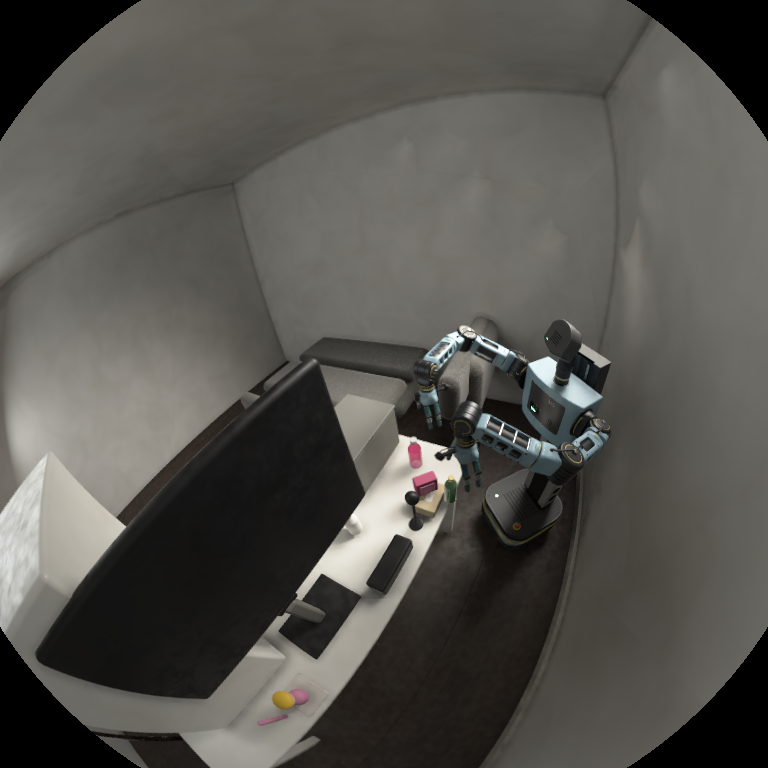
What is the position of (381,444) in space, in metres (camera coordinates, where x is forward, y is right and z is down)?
(1.165, -0.011, 0.262)

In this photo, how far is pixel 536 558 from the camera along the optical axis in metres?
1.280

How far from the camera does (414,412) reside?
260.4cm

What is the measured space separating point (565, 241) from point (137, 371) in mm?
3985

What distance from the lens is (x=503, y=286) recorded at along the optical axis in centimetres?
190.0

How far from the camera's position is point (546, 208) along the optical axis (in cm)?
138.1

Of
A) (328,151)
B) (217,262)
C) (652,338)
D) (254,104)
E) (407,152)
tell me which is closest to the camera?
(652,338)

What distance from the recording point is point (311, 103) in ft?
3.521

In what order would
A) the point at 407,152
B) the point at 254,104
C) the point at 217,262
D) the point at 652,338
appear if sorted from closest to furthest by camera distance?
the point at 652,338 < the point at 254,104 < the point at 407,152 < the point at 217,262

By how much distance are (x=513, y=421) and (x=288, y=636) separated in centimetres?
229.7

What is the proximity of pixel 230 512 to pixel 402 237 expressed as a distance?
7.387 ft

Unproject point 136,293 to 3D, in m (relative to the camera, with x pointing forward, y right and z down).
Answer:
(1.863, -2.509, -0.917)

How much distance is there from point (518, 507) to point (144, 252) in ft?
12.763

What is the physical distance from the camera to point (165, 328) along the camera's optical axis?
88.80 inches

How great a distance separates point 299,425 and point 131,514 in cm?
318.6

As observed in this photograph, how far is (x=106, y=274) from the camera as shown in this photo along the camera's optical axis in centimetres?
150.5

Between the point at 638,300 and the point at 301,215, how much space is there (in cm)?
289.9

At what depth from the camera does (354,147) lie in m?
1.694

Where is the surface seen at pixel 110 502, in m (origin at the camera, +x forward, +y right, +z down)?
(1.727, -3.023, 1.310)

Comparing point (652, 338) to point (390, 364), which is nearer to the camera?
point (652, 338)

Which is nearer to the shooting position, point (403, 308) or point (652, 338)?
point (652, 338)

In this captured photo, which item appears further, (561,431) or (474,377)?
(474,377)

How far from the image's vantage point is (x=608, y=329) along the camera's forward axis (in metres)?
1.518
